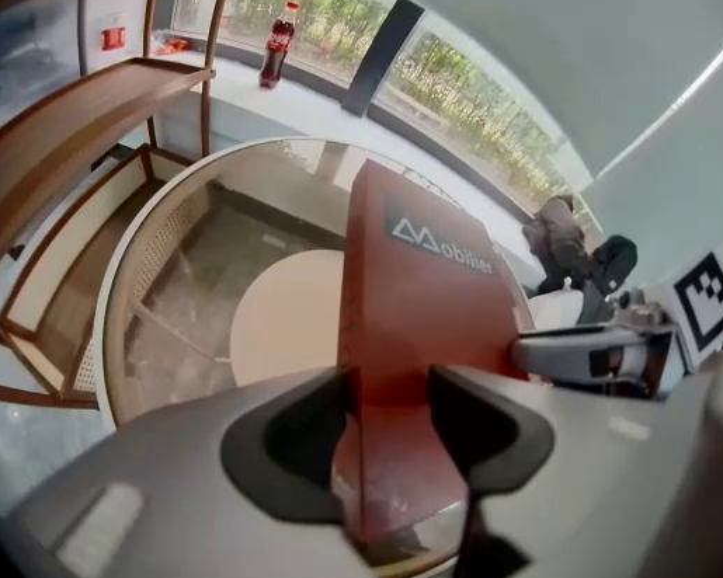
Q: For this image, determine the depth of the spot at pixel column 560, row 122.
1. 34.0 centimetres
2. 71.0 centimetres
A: 1. 34.0 centimetres
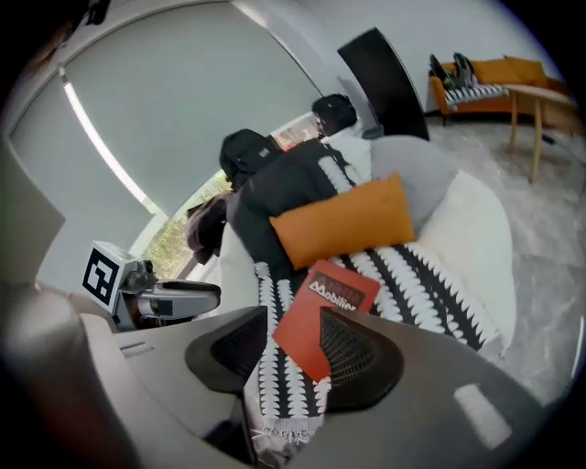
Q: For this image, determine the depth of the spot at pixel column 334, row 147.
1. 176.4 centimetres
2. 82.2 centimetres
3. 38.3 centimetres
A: 3. 38.3 centimetres
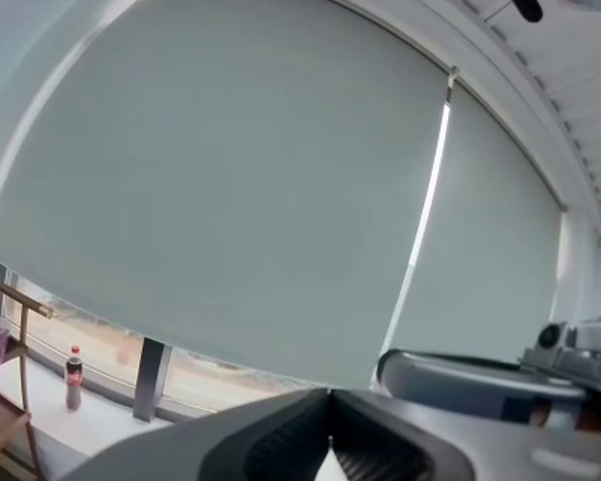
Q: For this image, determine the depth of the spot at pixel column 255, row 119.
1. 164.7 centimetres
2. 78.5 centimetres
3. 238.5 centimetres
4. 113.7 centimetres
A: 2. 78.5 centimetres
